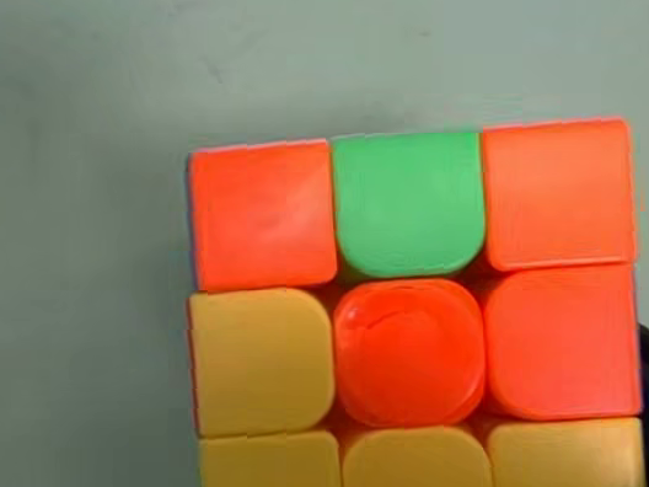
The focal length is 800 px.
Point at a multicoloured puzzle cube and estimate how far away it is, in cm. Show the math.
Location: (418, 335)
Opposite edges: (192, 358), (636, 341)
Size in pixels = sqrt((636 - 192)^2 + (358 - 341)^2) = 444 px
Real size: about 5.4 cm
Distance from the camera = focal length * real size / size in pixels = 800 * 5.4 / 444 = 9.7 cm
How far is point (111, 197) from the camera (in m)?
0.160
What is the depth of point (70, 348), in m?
0.161
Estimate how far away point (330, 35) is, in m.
0.155
